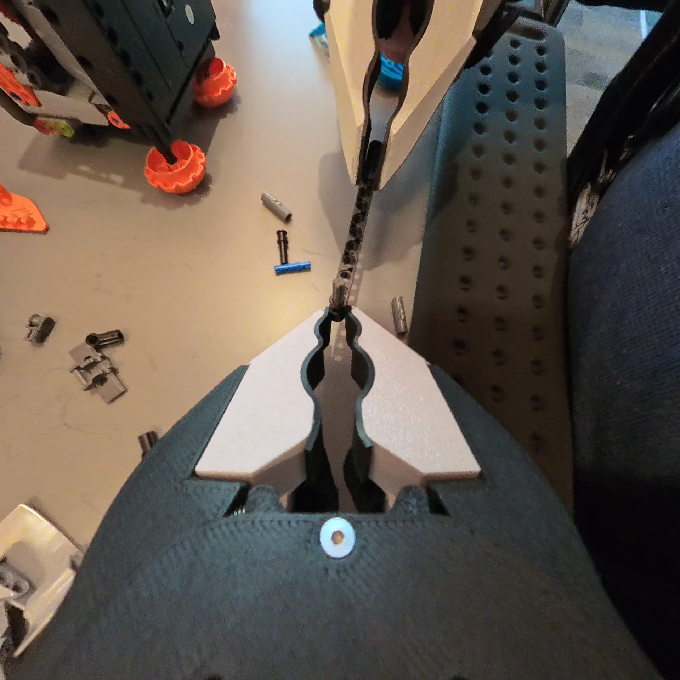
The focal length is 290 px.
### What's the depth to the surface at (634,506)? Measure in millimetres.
Roughly 124 mm from the viewpoint.

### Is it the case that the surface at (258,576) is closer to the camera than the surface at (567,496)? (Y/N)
Y.

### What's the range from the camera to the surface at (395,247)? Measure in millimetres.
I'd estimate 204 mm.

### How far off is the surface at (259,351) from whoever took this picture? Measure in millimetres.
It's about 176 mm away.

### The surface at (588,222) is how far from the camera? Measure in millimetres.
I'd say 186 mm.

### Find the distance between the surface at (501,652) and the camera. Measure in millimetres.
Maybe 38 mm.

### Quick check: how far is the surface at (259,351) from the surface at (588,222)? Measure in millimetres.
Straight line: 228 mm.

